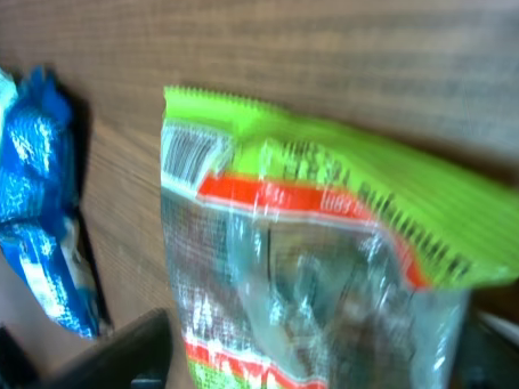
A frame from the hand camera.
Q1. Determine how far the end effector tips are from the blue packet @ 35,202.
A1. I estimate 8.2 inches.

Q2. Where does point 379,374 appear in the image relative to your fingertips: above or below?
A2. Point 379,374 appears below the fingertips in the image.

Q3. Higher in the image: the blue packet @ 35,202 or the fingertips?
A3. The blue packet @ 35,202 is higher in the image.

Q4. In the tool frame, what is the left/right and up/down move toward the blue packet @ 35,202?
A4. You'd move 6.5 inches to the left and 1.0 inches down.

